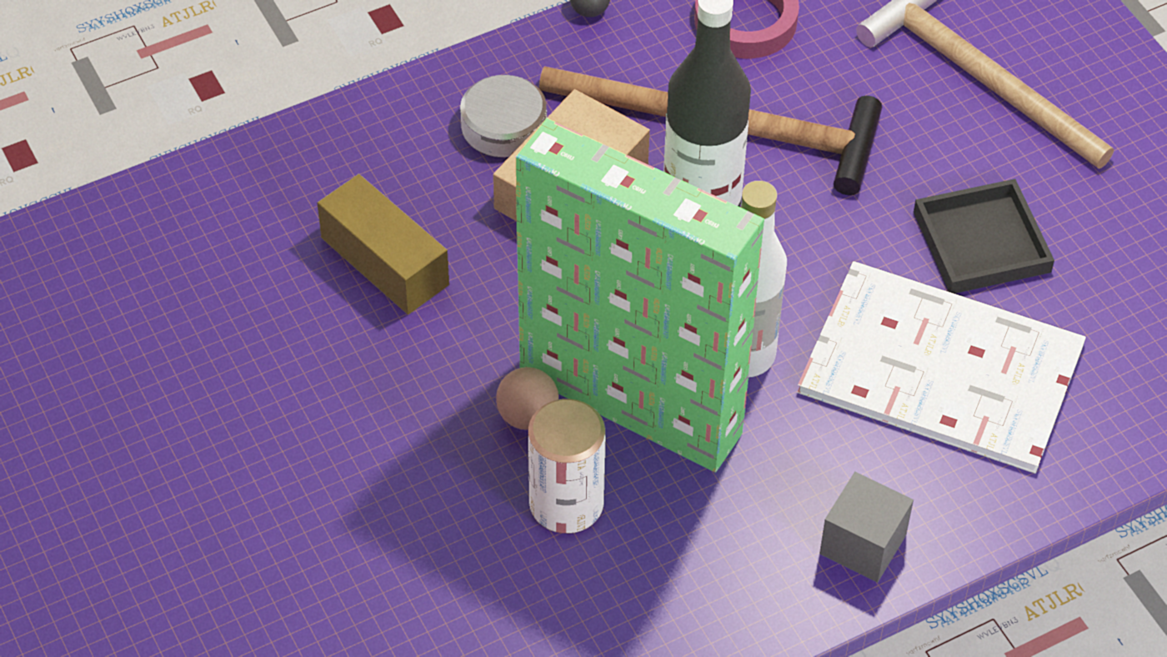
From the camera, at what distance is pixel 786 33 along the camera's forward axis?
2.604m

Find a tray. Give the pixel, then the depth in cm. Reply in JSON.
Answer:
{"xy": [983, 236], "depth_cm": 247.0}

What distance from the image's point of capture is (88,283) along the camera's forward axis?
2.432m

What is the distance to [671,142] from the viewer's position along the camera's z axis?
236.8cm

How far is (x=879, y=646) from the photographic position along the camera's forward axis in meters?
2.991

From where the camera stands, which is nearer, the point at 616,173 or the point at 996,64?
the point at 616,173

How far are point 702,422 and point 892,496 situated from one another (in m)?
0.179

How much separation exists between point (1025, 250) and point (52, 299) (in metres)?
0.930

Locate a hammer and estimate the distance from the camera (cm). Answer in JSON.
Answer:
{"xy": [759, 122], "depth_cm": 252.7}

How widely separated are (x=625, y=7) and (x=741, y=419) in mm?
546

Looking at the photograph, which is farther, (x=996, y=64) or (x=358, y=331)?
(x=996, y=64)

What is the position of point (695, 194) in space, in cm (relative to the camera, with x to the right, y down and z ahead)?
(9.2, -11.0, 209.7)

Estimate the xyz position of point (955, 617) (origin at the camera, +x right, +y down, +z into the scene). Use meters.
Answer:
(0.439, 0.341, 3.015)

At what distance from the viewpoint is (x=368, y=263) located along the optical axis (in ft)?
7.918

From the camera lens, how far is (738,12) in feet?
8.684

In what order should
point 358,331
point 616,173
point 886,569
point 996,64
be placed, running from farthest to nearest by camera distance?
1. point 996,64
2. point 358,331
3. point 886,569
4. point 616,173

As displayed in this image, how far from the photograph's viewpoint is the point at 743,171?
2412 mm

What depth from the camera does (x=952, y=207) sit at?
8.173 ft
